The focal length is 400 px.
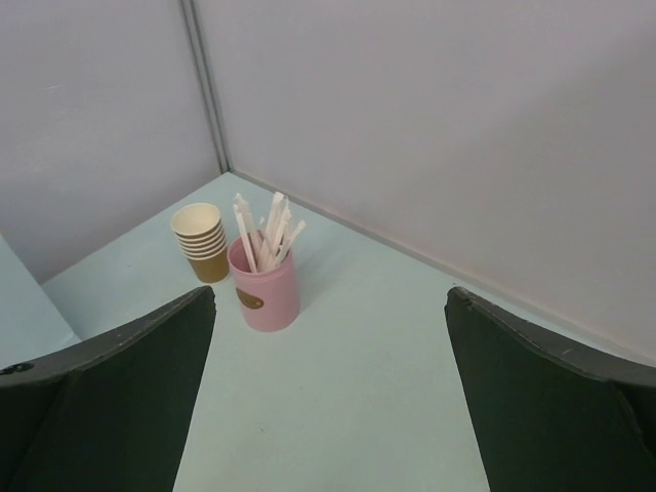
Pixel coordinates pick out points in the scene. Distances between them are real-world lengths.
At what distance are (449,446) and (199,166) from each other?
2.885 ft

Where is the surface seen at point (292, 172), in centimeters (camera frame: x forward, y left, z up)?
(97.7, 9.7, 18.5)

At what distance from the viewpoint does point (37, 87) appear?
0.719 m

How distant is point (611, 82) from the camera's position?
0.495 m

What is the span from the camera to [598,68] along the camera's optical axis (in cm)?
49.5

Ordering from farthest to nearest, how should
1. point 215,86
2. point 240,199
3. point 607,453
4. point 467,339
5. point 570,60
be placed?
point 215,86
point 240,199
point 570,60
point 467,339
point 607,453

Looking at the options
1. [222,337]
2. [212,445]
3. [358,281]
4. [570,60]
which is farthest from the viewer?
[358,281]

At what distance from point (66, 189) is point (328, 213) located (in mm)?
564

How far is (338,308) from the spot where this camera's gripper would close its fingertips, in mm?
611

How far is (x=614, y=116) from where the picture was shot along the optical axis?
51.2 centimetres

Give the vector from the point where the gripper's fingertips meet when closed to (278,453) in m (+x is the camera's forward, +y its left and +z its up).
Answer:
(0.417, 0.076, -0.275)

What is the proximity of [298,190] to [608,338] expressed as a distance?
712 mm

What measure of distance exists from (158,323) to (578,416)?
9.5cm

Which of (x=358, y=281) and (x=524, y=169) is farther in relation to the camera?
(x=358, y=281)

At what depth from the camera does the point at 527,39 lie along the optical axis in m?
0.523

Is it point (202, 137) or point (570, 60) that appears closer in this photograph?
point (570, 60)

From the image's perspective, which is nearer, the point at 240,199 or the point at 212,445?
the point at 212,445

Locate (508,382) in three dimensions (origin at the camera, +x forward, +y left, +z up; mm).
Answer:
(97, -43, -33)

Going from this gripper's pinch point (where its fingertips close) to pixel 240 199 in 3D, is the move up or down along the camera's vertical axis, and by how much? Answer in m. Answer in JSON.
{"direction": "up", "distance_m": 0.097}

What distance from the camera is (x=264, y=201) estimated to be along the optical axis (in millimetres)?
1009

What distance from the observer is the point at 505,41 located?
0.540 m

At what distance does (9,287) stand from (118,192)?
409mm

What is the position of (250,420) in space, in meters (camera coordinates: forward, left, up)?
(0.603, 0.124, -0.260)

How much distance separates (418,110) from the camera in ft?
2.225

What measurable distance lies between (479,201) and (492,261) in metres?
0.129

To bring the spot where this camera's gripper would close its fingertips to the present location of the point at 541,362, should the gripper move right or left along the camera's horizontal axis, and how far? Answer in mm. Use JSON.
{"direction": "right", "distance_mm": 44}

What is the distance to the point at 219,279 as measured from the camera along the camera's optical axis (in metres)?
0.800
